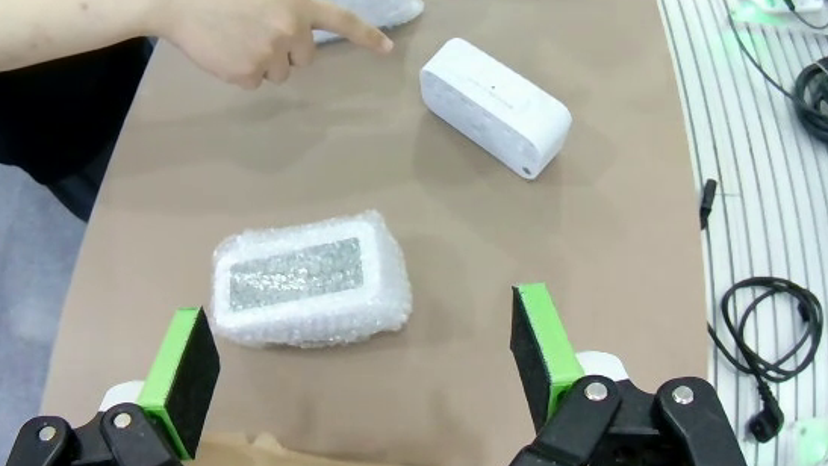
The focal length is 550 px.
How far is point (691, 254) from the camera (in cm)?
42.7
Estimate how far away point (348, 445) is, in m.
0.395
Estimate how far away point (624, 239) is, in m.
0.445
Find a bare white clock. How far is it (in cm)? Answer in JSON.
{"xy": [494, 103], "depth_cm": 44.6}
